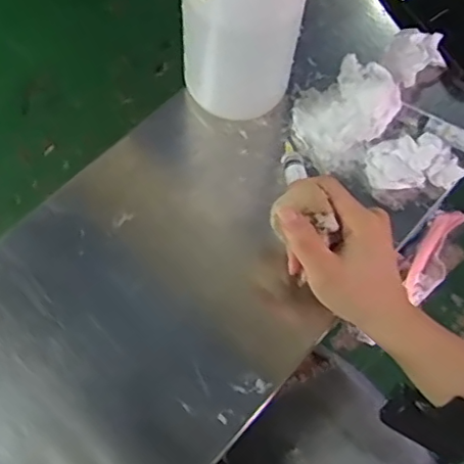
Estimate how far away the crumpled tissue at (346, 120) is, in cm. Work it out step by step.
Edges: (386, 68), (301, 153)
True span ≈ 10.4 cm
Span in pixels = √((386 - 301)² + (153 - 68)²) = 120 px
Focal length ≈ 620 px
Distance from the camera = focal length × true span / span in pixels = 620 × 10.4 / 120 = 53.7 cm
